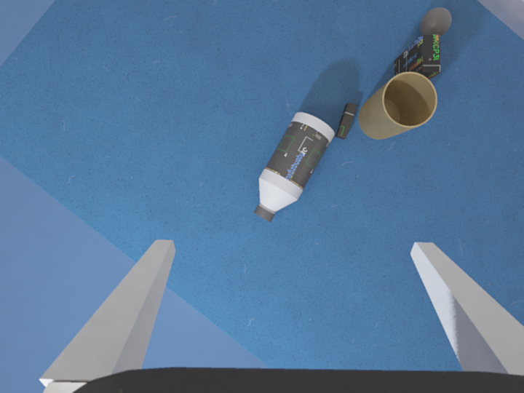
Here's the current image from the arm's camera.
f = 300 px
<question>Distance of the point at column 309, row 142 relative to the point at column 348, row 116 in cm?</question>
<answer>10.0 centimetres</answer>
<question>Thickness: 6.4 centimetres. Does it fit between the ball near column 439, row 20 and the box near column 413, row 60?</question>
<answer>No</answer>
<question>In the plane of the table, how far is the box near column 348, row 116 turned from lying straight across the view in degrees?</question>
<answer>72°</answer>
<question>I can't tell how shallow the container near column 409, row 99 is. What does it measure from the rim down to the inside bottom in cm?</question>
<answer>9.3 centimetres</answer>
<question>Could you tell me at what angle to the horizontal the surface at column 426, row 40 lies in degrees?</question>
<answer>0°</answer>
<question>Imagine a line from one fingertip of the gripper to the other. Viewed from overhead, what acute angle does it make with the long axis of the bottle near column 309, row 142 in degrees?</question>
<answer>61°</answer>
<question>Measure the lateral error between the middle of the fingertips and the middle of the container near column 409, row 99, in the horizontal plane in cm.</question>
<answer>23.9 centimetres</answer>
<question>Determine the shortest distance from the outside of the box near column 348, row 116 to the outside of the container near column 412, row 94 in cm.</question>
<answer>1.0 centimetres</answer>
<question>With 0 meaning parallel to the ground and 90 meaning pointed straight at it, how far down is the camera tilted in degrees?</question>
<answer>88°</answer>
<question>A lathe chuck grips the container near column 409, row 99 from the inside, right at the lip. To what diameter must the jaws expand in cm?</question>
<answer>6.9 centimetres</answer>
